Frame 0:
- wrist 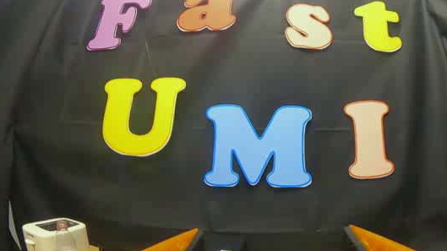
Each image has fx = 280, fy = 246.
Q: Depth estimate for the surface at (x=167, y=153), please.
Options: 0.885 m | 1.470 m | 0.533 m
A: 0.885 m
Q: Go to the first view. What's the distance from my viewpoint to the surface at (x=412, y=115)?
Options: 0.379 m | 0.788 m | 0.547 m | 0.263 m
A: 0.788 m
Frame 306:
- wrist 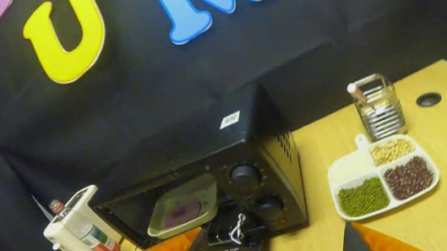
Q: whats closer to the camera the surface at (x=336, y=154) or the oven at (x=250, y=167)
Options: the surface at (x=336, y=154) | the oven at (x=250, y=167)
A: the oven at (x=250, y=167)
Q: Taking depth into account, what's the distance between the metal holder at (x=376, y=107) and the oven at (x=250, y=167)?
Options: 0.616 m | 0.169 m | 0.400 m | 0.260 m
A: 0.260 m
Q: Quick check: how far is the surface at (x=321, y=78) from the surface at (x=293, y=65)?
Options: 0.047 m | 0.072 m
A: 0.072 m
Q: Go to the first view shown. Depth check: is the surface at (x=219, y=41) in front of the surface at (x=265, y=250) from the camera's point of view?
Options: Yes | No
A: No
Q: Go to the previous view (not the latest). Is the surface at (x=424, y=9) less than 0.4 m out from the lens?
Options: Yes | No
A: No
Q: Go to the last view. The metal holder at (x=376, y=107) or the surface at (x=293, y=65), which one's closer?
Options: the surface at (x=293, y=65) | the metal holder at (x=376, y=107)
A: the metal holder at (x=376, y=107)
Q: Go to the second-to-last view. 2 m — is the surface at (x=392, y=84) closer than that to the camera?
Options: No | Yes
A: Yes
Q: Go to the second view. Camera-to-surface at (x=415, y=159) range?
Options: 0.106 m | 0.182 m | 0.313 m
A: 0.313 m
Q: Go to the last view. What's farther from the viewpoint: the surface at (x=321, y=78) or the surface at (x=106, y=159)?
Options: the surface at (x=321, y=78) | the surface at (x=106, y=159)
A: the surface at (x=106, y=159)
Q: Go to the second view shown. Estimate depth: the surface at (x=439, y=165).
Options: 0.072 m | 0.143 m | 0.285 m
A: 0.285 m
